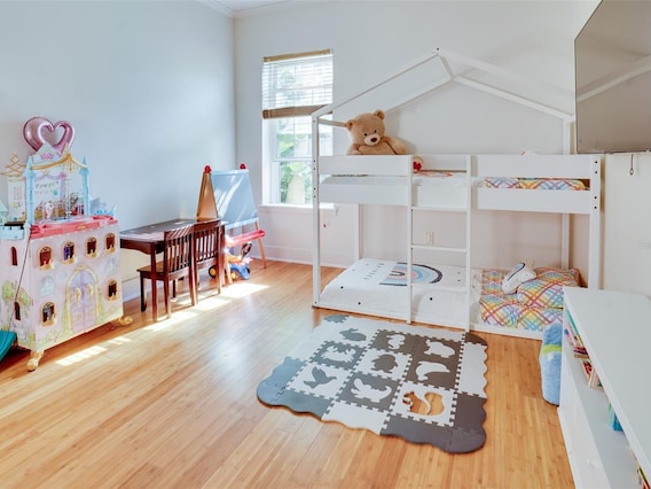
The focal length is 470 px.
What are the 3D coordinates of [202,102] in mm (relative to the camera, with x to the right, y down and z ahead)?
(-1222, -1402, 4597)

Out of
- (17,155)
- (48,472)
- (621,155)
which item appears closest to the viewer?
(48,472)

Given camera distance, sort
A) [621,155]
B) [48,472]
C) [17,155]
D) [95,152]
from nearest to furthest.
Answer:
[48,472], [621,155], [17,155], [95,152]

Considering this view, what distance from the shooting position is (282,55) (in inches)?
190

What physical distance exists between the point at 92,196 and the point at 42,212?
2.17ft

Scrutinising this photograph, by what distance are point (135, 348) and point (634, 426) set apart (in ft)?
8.59

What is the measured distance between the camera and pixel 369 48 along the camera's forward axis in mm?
4451

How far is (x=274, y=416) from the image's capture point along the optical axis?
6.93ft

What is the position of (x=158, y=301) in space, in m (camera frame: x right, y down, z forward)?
(-1.35, 0.46, 3.74)

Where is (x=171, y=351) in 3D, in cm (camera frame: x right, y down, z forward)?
(-94, 65, 281)

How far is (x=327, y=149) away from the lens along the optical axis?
15.6 feet

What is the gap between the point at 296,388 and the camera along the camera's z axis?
7.67 feet

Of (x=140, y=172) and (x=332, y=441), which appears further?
(x=140, y=172)

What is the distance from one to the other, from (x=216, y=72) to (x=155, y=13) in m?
0.94

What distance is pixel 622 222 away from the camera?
2.35 metres

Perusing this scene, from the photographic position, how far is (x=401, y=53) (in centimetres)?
434

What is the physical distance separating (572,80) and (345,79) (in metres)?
1.97

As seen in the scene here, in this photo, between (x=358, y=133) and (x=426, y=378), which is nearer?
(x=426, y=378)

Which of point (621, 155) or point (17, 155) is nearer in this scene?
point (621, 155)

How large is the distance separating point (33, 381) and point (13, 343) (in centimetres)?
40

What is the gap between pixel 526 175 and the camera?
9.47ft

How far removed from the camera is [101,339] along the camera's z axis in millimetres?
3006

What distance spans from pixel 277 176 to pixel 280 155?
228 millimetres
